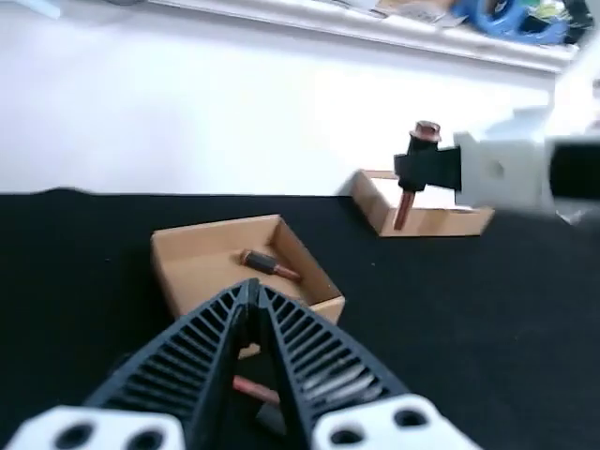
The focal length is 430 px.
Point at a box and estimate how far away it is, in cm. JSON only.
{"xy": [187, 268], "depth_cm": 47.1}
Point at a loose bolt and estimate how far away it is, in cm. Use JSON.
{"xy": [254, 389], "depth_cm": 37.2}
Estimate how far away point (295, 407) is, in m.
0.083
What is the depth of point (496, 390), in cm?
43.2
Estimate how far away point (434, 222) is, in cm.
64.7
